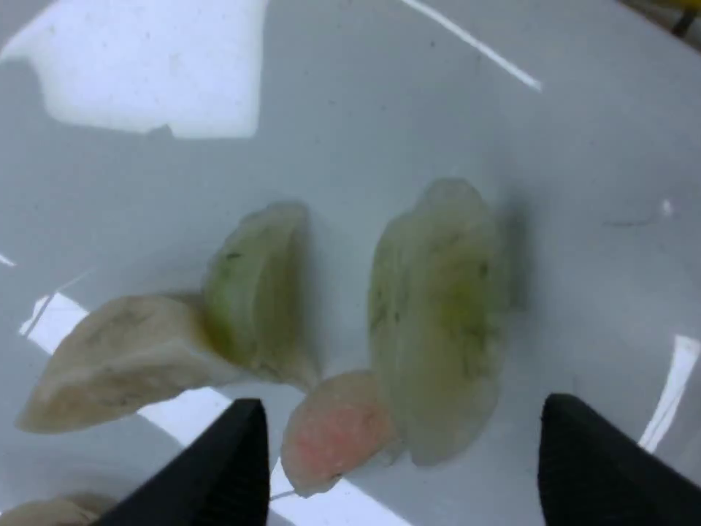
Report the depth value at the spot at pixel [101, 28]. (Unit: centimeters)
About 16.9 centimeters.
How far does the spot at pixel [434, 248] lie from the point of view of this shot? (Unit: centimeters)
About 15.4 centimeters.
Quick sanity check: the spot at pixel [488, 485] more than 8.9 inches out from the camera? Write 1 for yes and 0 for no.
0
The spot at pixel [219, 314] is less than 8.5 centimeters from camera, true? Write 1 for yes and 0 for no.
0
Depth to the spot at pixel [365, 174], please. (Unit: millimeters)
About 160 millimeters.
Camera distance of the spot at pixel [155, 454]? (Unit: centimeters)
About 19.5 centimeters.
